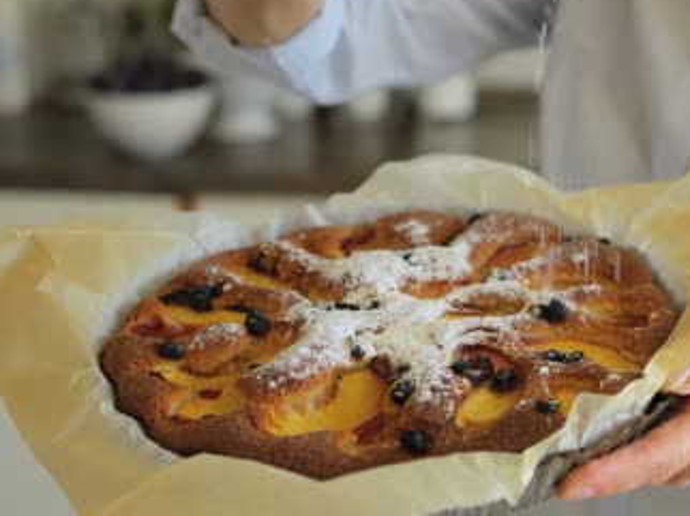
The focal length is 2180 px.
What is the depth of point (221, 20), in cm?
114.4
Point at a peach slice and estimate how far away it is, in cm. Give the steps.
Pixel: (333, 412)
Endpoints: (264, 427), (386, 390)
Span in pixels = sqrt((386 - 264)**2 + (427 - 390)**2) = 127 px
Actual span ~ 5.3 cm
Distance = focal length * actual span / span in pixels = 2180 * 5.3 / 127 = 91.0 cm
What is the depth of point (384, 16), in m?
1.210
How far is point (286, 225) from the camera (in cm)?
108.4
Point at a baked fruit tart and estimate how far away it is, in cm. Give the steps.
Pixel: (388, 343)
Endpoints: (106, 373), (671, 305)
Span in pixels = sqrt((671 - 106)**2 + (373 - 305)**2) = 569 px
Actual span ~ 24.6 cm
Distance = focal length * actual span / span in pixels = 2180 * 24.6 / 569 = 94.2 cm
